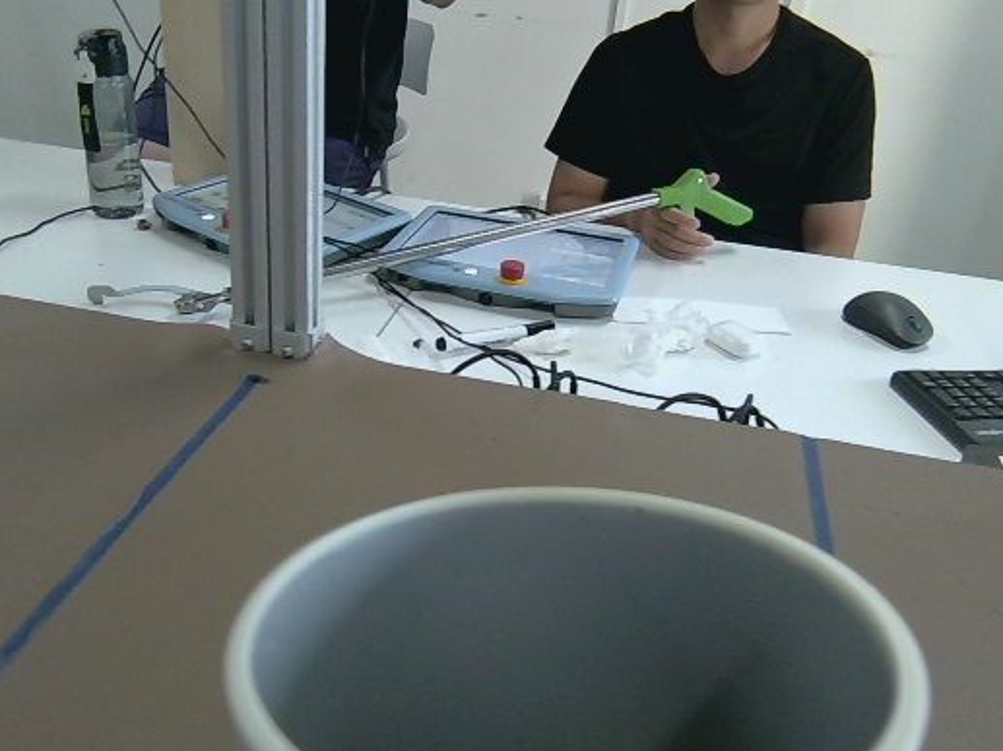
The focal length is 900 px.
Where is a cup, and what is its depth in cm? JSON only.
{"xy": [532, 653], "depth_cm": 14.8}
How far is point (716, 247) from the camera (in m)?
1.270
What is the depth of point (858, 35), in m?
2.246
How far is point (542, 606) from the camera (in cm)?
14.6
